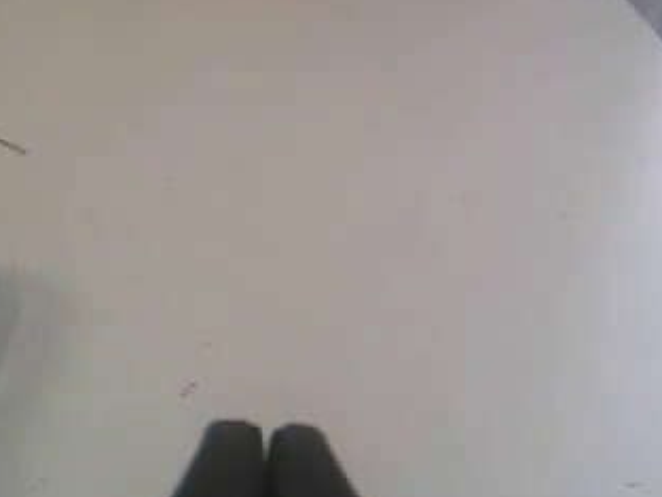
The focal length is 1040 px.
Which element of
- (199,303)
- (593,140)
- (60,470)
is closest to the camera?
(60,470)

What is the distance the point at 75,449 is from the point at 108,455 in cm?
1.1

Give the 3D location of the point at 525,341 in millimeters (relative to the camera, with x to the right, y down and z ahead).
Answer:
(67, 32, 368)

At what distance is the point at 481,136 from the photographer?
1.562 ft

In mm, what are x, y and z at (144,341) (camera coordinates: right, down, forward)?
(-65, 32, 360)

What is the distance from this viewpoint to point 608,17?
1.909ft

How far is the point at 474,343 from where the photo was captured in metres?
0.366

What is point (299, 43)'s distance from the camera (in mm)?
546

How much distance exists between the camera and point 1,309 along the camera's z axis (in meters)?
0.369

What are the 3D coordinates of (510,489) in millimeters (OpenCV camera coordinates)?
(53, 71, 317)

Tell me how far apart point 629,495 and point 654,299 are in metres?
0.094

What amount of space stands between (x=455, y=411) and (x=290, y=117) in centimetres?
19.2

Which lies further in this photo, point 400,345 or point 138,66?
point 138,66

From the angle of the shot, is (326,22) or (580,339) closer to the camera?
(580,339)

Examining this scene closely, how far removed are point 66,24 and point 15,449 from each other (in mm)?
300

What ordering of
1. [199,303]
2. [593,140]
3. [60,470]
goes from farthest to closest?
[593,140] → [199,303] → [60,470]

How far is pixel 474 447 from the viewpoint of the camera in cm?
32.9

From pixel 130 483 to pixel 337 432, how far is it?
0.066 metres

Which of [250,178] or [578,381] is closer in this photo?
[578,381]

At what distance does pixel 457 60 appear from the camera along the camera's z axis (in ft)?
1.751

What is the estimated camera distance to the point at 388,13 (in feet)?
1.894

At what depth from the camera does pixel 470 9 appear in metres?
0.583

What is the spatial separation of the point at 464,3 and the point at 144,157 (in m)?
0.231
